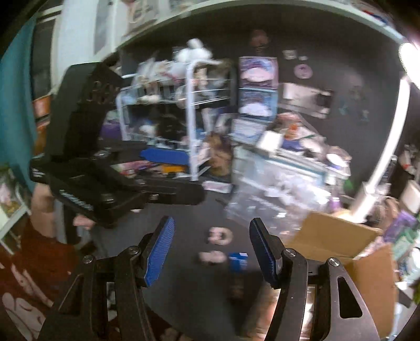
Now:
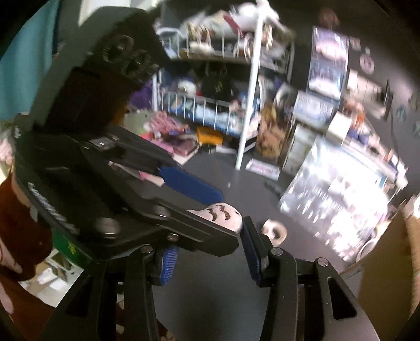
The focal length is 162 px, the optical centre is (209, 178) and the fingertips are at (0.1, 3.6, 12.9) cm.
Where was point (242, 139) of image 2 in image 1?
[193, 167]
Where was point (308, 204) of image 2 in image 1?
[250, 209]
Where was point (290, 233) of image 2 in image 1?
[235, 234]
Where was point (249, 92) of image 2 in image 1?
[189, 131]
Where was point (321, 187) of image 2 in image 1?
[259, 194]
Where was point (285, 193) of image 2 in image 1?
[229, 204]
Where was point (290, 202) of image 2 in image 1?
[234, 210]
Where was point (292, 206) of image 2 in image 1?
[236, 213]
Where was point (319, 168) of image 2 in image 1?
[256, 178]
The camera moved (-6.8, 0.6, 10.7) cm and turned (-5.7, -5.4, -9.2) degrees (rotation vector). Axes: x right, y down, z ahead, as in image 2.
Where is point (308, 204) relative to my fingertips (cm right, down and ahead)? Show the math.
Match in image 1: (250, 209)
Lens distortion: too large to triangulate
Estimated depth ≈ 26.8 cm
Right of the camera ≈ 19.1 cm
Down from the camera ≈ 5.0 cm
From the fingertips = (right, down, depth) - fingertips = (19.1, 5.0, 26.8) - (0.1, 3.6, 12.9) = (19.0, 1.4, 13.9) cm
Would closing now pinch that exact spot? no
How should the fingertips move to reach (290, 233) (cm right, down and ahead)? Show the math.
Match in image 1: (235, 234)
Lens distortion: too large to triangulate
Estimated depth ≈ 25.0 cm
Right of the camera ≈ 14.3 cm
Down from the camera ≈ 9.8 cm
From the fingertips = (right, down, depth) - fingertips = (14.3, 9.8, 25.0) - (0.1, 3.6, 12.9) = (14.2, 6.2, 12.1) cm
Would closing now pinch that exact spot? no
